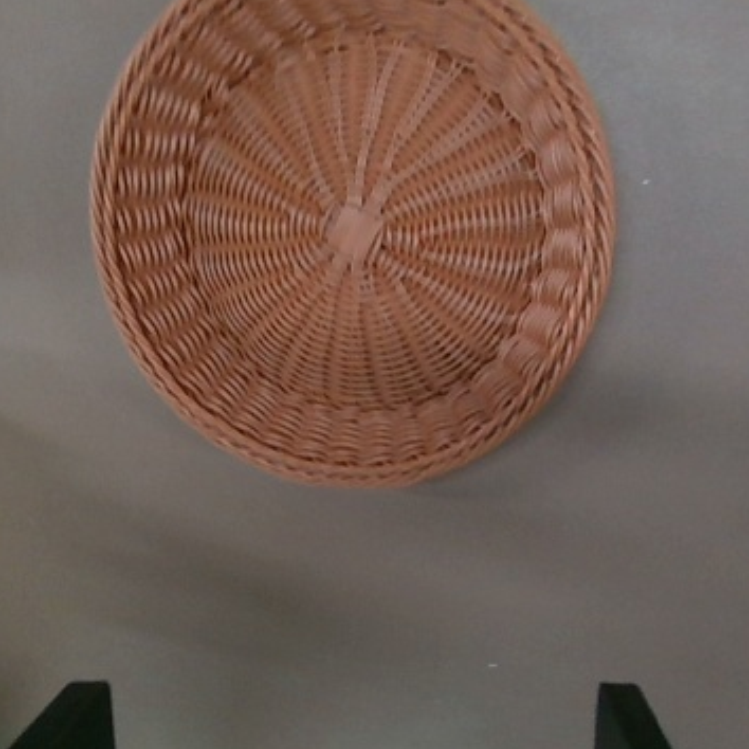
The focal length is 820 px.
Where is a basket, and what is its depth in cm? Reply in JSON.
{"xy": [354, 183], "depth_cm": 48.3}
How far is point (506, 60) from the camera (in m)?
0.429
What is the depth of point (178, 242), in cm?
50.4
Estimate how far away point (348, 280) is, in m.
0.498
